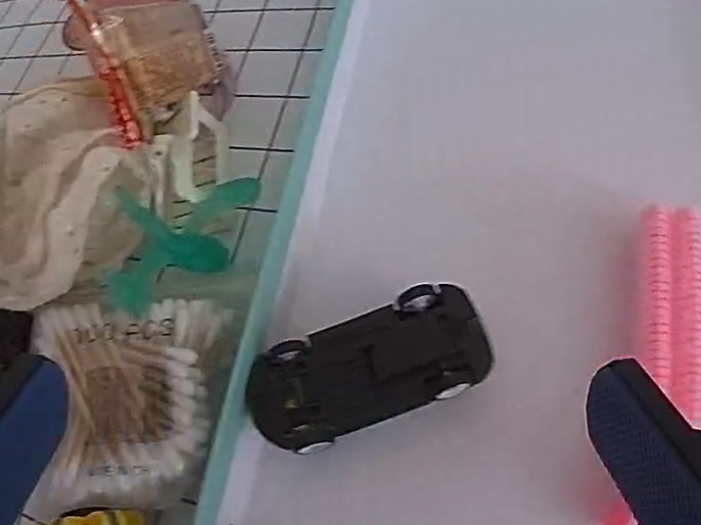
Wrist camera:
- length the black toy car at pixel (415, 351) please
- Roughly 72 mm.
